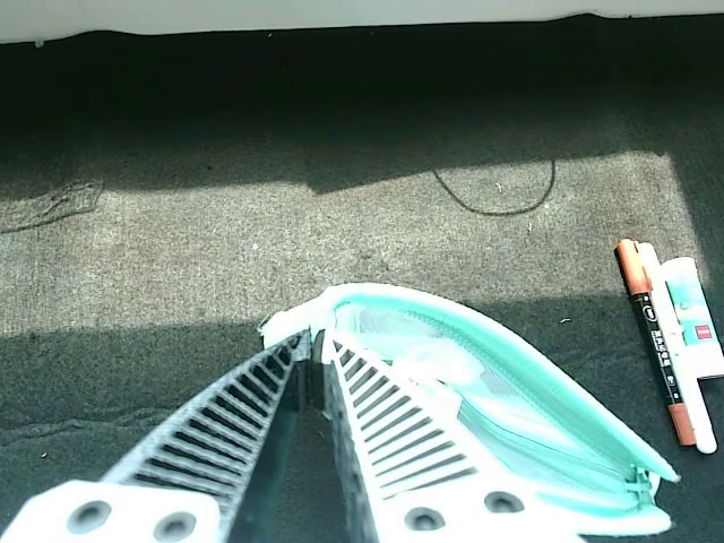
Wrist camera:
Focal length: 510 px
The vector from the orange-capped black-barrelled marker at (654,339) to the slim white pen at (704,424) has a length of 5.2 cm.
Pixel (522,17) and pixel (365,147) sit about 12.2 cm from each other.
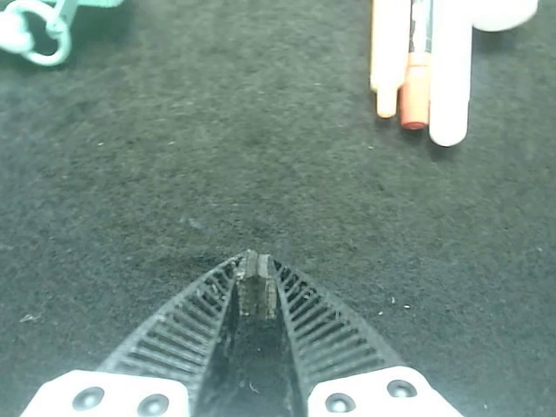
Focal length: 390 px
The vector from the pens at (417,70) to pixel (398,184) has a length of 4.3 cm.
Pixel (32,78) and pixel (51,310) sit about 9.4 cm from each other.
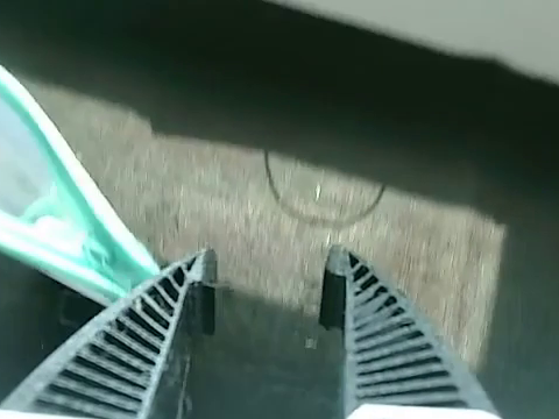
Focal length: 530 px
The vector from pixel (296,276) to pixel (9,285) has a length of 19.3 cm.
Pixel (104,180) and pixel (126,121) sit about 5.5 cm from each other.
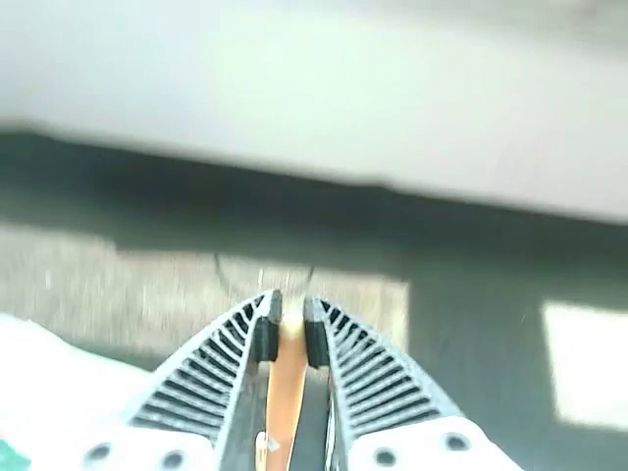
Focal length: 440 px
The vector from the thin orange-tan strip at (285,383) to pixel (569,30) has a length of 35.3 cm.
Pixel (466,102) and pixel (75,326) sit about 40.7 cm from each other.
